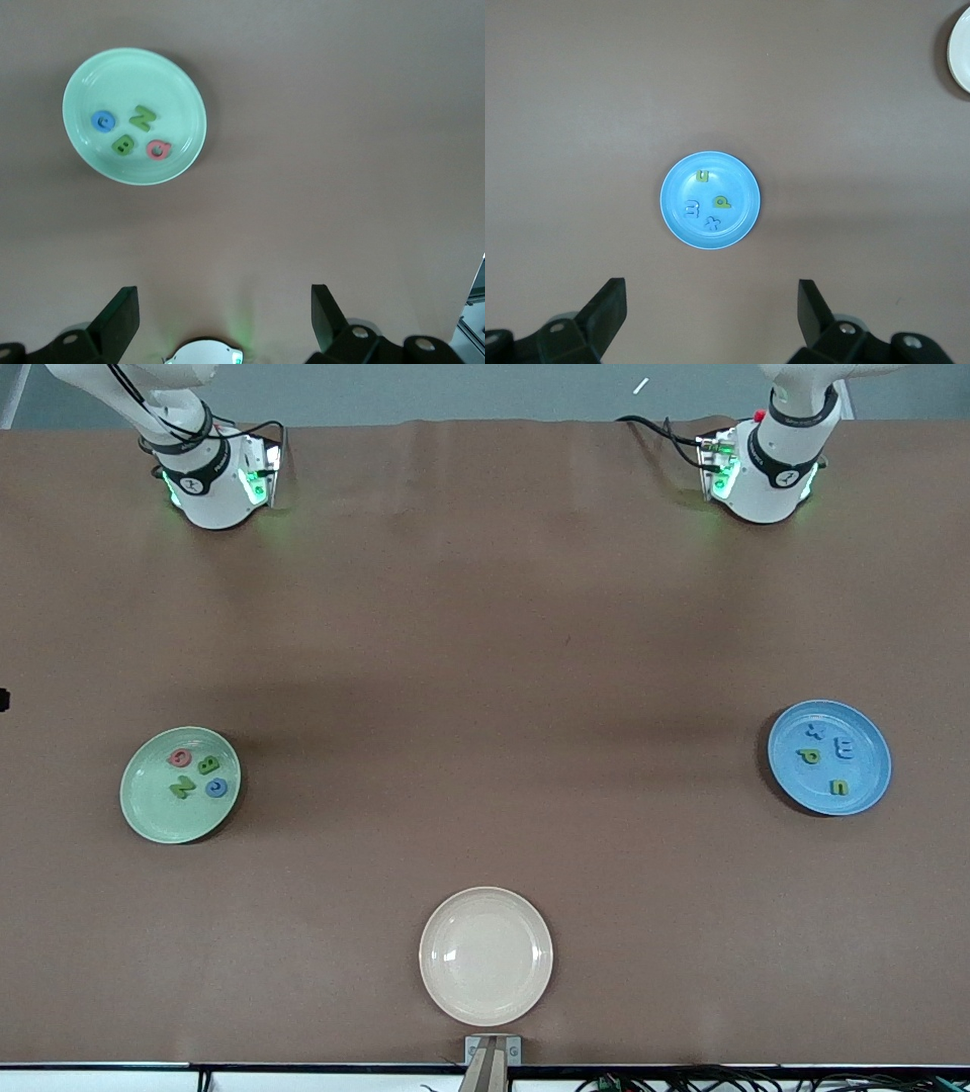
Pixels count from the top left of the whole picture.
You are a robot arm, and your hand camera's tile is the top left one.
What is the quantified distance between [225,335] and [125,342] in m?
0.62

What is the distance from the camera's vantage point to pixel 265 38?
41.5 centimetres

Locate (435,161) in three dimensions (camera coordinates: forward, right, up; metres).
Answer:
(0.539, 0.355, 0.041)

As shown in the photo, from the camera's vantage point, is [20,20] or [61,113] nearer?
[20,20]

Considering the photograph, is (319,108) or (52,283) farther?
(52,283)

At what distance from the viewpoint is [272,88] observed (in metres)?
0.45

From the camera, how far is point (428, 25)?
0.43 meters

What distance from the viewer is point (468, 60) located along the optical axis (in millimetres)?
463

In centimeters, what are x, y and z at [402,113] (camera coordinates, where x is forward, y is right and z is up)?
(49.0, 26.5, 11.7)

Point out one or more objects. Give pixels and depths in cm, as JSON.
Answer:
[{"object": "pale green plate", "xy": [114, 75], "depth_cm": 40.8}]

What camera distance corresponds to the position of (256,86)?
442 millimetres

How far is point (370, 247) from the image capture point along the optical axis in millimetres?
615

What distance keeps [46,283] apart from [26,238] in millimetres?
104

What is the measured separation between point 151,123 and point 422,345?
0.43 metres

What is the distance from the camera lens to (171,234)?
54.1 cm

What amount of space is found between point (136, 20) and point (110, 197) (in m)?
0.28

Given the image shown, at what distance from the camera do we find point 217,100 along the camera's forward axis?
0.45m

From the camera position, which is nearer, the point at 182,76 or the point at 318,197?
the point at 182,76
